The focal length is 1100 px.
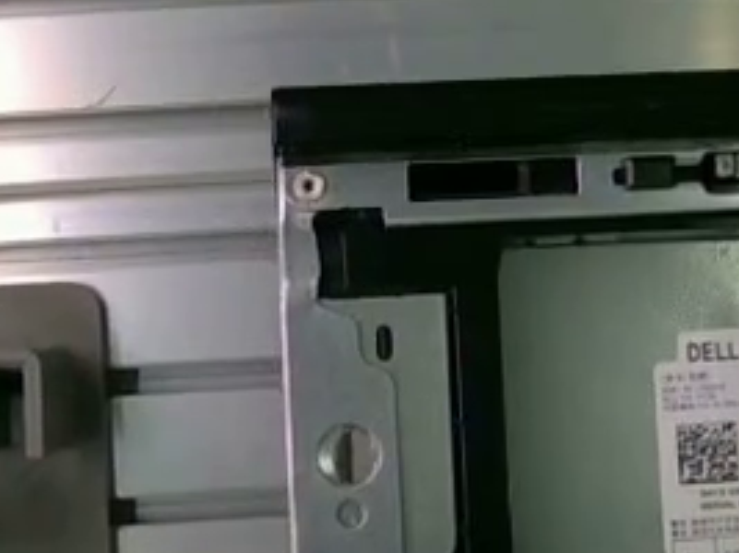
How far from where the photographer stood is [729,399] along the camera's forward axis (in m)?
0.183

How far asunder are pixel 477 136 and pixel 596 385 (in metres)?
0.046

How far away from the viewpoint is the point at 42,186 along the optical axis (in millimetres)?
333

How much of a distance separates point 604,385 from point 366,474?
44 mm

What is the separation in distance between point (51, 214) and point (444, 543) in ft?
0.680

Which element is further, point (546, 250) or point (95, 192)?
point (95, 192)

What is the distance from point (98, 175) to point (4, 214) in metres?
0.031

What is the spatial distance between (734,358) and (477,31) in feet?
0.612

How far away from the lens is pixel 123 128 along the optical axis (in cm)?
33.6

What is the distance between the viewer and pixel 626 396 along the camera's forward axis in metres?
0.182

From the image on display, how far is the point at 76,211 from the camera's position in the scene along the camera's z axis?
13.14 inches

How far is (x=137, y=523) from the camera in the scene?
330 mm

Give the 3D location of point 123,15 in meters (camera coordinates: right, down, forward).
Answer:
(-0.077, -0.081, 0.337)

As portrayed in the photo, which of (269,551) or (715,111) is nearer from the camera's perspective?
(715,111)

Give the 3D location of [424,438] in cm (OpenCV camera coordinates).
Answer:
(0.8, 2.5, 16.8)

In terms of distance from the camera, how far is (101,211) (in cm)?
33.4

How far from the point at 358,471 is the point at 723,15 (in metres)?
0.244

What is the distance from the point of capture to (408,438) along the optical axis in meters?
0.167

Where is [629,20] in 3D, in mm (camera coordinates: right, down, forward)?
(81, -80, 348)

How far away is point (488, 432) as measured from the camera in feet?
0.556

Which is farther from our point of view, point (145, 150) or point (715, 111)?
point (145, 150)
